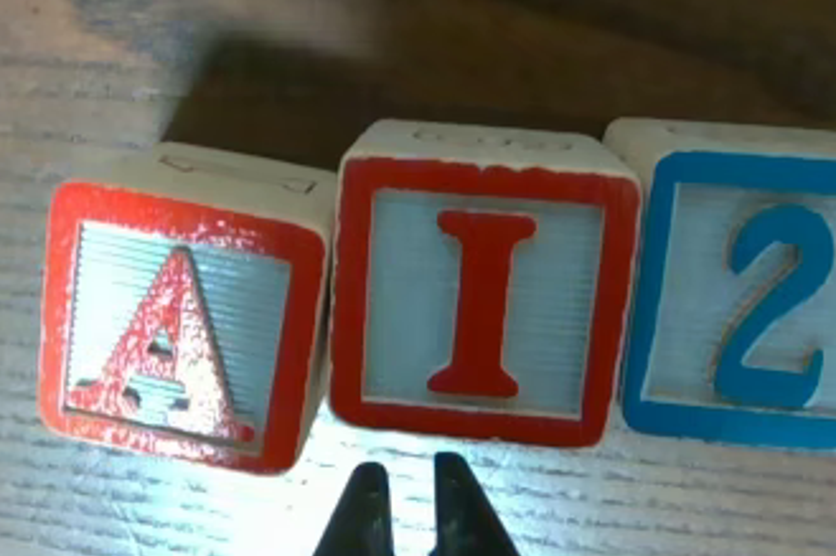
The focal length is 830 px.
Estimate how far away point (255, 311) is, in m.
0.085
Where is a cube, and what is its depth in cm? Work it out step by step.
Pixel: (189, 234)
Edge pixels: (44, 297), (320, 314)
Size in pixels = √((320 - 44)² + (314 - 297)²) = 277 px
Real size ≈ 2.9 cm
Depth = focal length · real size / size in pixels = 830 · 2.9 / 277 = 8.7 cm
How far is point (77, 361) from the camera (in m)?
0.088
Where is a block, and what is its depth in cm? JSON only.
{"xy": [799, 242], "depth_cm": 7.9}
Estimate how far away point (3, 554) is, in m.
0.130
